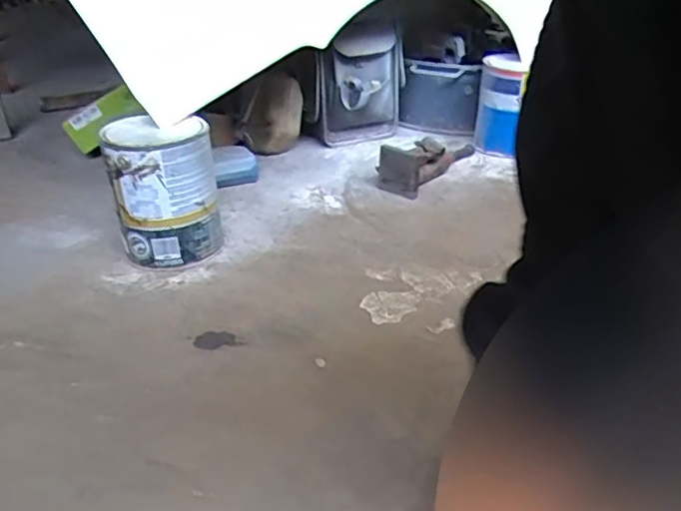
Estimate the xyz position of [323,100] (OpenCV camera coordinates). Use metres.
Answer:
(-0.041, -0.367, 1.393)

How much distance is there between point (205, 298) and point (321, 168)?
1.891 ft

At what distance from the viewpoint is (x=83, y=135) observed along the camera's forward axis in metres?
1.434

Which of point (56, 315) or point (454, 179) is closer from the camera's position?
point (56, 315)

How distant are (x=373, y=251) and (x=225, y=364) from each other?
361mm

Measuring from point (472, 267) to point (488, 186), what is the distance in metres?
0.360

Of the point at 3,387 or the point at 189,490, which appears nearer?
the point at 189,490

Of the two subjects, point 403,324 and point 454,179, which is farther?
point 454,179

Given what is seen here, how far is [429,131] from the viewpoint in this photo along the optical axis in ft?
5.166

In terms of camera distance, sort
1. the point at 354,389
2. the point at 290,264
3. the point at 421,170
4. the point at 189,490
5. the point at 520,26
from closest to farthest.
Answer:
1. the point at 189,490
2. the point at 354,389
3. the point at 290,264
4. the point at 421,170
5. the point at 520,26

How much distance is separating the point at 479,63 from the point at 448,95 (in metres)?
0.110

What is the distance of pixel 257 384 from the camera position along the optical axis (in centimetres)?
71.1

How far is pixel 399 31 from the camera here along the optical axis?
1.369m

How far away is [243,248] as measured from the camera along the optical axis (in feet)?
3.424

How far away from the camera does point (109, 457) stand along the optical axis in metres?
0.622

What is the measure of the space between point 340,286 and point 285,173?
0.501 m

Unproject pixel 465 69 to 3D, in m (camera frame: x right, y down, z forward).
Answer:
(0.311, -0.462, 1.462)

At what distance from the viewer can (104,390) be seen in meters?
0.717

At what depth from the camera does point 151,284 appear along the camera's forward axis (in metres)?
0.936

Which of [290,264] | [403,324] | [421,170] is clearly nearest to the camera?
[403,324]

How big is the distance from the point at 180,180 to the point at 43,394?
14.29 inches

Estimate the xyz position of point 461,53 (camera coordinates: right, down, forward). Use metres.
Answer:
(0.299, -0.498, 1.450)

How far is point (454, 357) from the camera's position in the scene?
0.723 m
